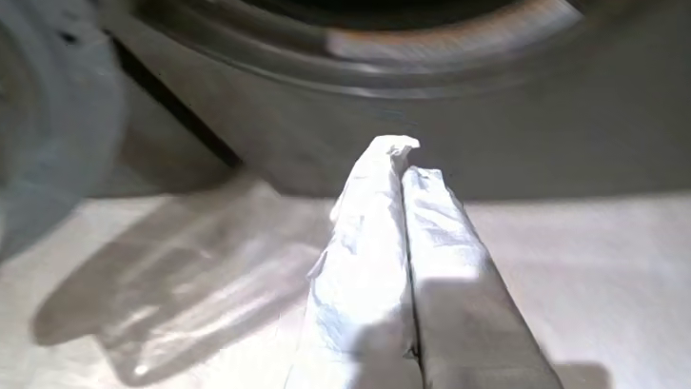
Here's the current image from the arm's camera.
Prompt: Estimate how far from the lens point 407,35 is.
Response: 24.4 in.

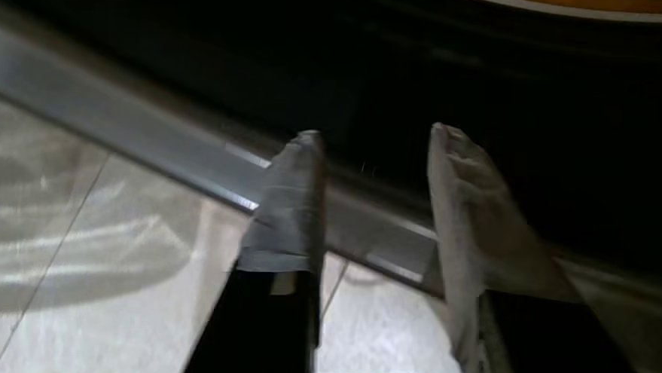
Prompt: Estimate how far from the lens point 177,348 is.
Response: 22.6 in.

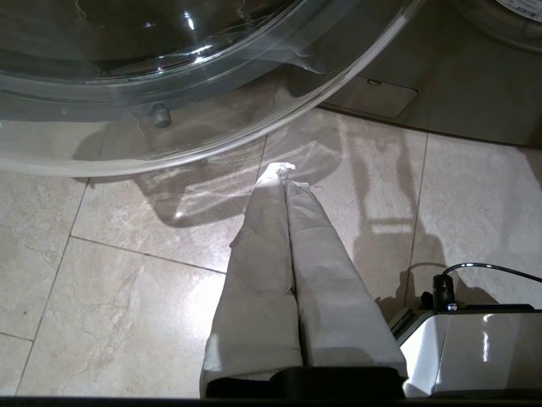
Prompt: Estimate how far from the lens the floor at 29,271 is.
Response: 26.9 in.

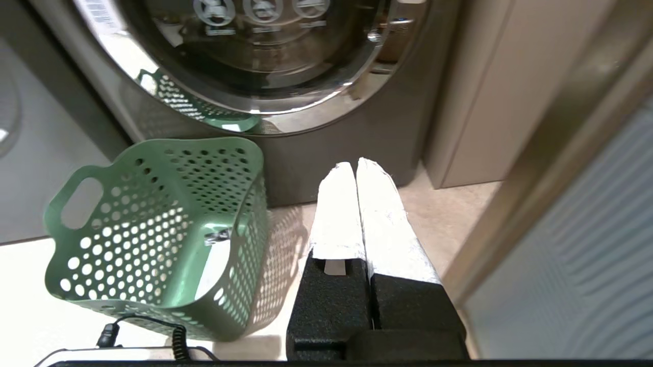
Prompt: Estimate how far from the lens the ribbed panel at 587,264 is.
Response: 13.1 in.

